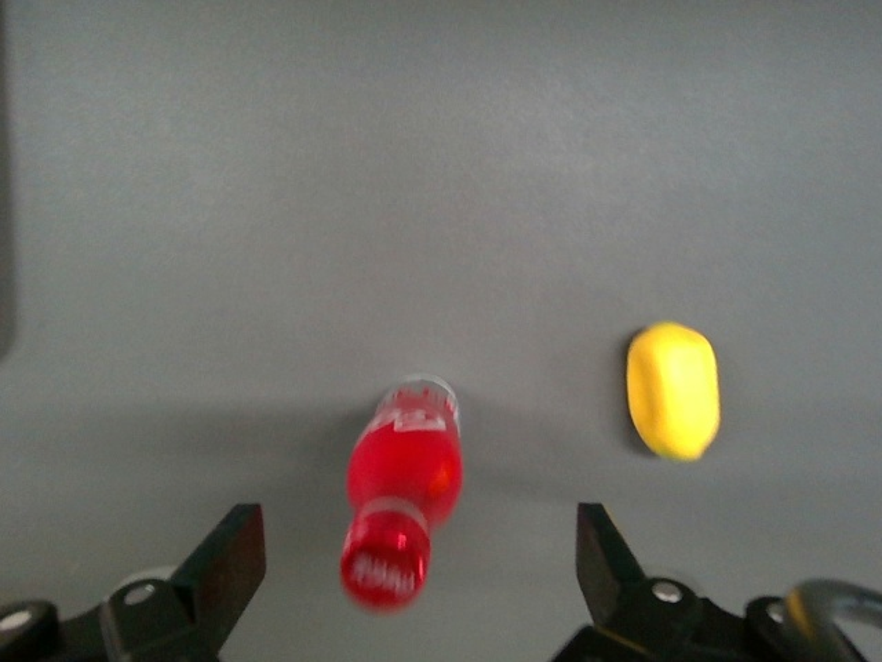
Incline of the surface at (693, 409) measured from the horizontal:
4°
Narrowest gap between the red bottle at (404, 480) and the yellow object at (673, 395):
4.2 inches
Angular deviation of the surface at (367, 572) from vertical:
75°
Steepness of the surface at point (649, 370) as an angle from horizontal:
65°
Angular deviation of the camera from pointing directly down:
5°
